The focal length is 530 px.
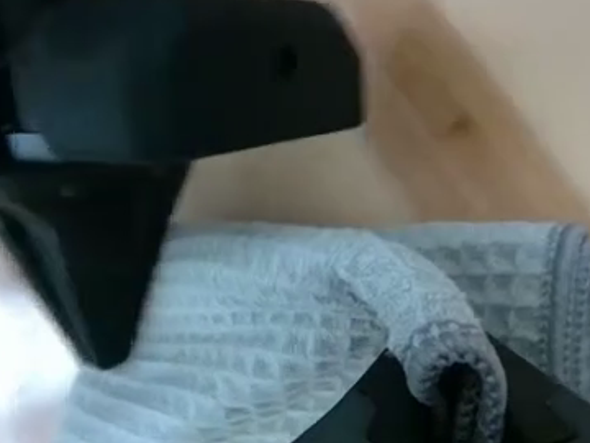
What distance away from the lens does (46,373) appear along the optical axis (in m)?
0.27

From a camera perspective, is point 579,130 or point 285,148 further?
point 285,148

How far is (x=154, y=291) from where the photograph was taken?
178 mm

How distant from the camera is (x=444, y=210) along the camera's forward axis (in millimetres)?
140

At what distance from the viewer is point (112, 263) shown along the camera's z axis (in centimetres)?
16.7

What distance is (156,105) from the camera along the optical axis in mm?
85

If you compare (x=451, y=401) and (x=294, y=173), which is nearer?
(x=451, y=401)

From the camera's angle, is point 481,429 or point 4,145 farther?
point 4,145

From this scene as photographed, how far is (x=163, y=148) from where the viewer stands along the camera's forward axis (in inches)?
3.41

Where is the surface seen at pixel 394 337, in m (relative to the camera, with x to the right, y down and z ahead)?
(0.017, 0.020, 0.091)

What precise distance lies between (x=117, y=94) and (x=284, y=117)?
29mm

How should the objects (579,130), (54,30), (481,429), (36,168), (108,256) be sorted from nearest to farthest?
(481,429) → (54,30) → (579,130) → (36,168) → (108,256)

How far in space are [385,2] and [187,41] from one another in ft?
0.34

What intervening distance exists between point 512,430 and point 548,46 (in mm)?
106

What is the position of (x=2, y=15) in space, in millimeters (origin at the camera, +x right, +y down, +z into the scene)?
(-63, -45, 132)

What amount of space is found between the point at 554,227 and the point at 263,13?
0.247ft

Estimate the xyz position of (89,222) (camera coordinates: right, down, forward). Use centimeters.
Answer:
(-5.6, 0.1, 15.9)

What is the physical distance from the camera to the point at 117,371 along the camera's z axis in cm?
18.1

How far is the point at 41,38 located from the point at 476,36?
10.6 centimetres

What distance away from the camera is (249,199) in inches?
7.65

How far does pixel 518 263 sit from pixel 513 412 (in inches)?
2.37

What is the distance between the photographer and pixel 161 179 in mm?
169

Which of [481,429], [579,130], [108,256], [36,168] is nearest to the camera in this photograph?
[481,429]
